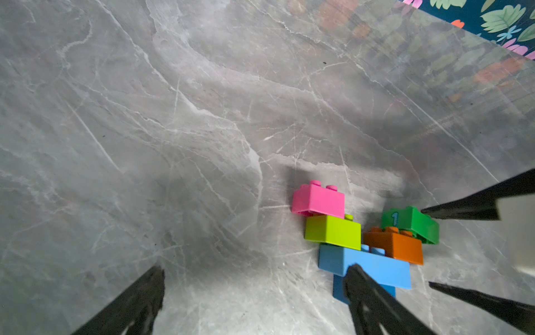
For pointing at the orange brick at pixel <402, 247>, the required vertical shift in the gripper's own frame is down.
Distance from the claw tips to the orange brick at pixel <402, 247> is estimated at 0.134 m.
